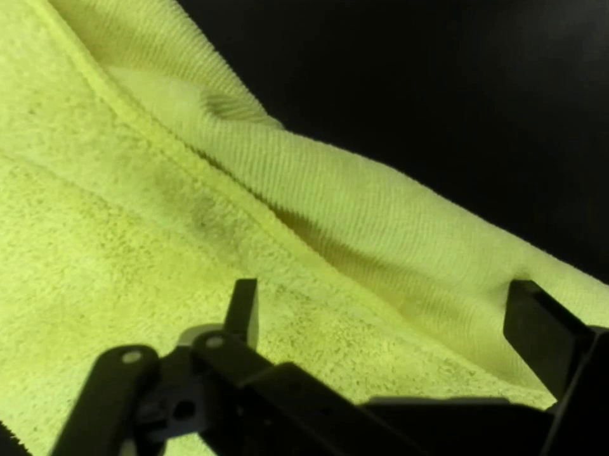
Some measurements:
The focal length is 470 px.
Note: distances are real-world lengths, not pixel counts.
The segment joining the spot at pixel [271, 336] and the spot at pixel [58, 320] has a length of 0.092 m.
The nearer to the camera, of the spot at pixel [562, 323] and the spot at pixel [58, 320], is the spot at pixel [562, 323].
Relative to the camera, the spot at pixel [463, 125] sits at a depth of 0.171 m.
